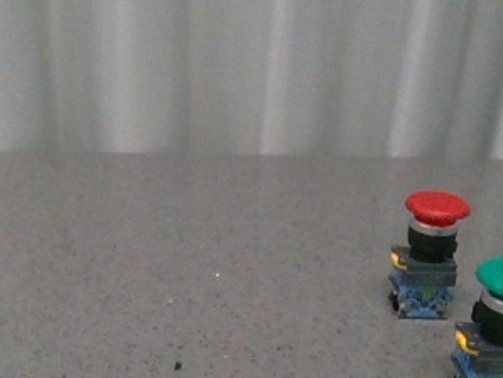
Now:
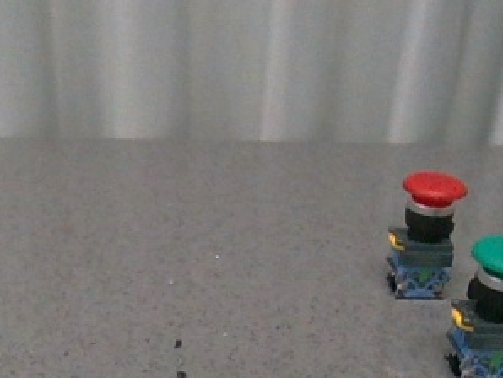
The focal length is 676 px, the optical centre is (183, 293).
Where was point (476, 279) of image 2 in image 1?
[481, 302]
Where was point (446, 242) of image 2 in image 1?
[449, 261]
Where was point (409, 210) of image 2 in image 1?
[411, 229]
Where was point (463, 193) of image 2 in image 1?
[466, 212]
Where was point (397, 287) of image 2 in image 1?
[400, 307]
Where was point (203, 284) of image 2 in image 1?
[203, 303]
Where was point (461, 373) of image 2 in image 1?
out of view
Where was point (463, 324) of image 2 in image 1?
[468, 348]
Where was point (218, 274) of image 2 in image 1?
[218, 292]
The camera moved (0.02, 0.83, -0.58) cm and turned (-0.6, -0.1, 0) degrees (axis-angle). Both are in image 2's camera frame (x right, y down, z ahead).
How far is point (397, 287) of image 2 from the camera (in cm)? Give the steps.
Match in image 1: (400, 307)
Lens distortion: small
Corrected for the turn = (400, 307) rotated by (0.6, 0.1, 0) degrees = (401, 300)
Shift in y = 300 - 287 = 13 px
Pixels from centre = 300 - 293 = 7 px
Depth = (focal length * move down - pixels from centre * move ahead) / shift = (676 * 0.83 - 7 * (-0.58)) / 13 = (561.08 - (-4.06)) / 13 = 565.14 / 13 = 43.5 cm
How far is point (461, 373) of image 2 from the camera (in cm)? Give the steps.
Match in image 1: out of view, so can't triangulate
Estimated depth ~ 35.6 cm
